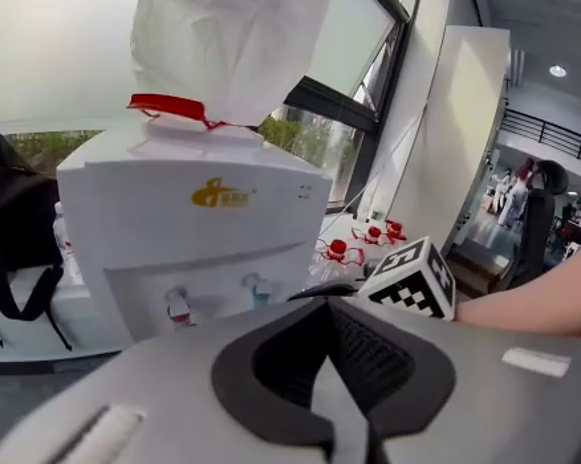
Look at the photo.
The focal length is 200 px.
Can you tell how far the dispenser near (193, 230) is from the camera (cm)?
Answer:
19.9 cm.
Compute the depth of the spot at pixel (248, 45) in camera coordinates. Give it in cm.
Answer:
16.1 cm.
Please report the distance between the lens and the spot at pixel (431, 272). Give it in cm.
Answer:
13.3 cm.
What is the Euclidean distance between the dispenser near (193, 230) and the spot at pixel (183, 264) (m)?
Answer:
0.061 m.
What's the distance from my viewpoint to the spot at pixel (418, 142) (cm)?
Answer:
99.0 cm.
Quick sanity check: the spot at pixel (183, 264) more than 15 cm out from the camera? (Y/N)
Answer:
Y.
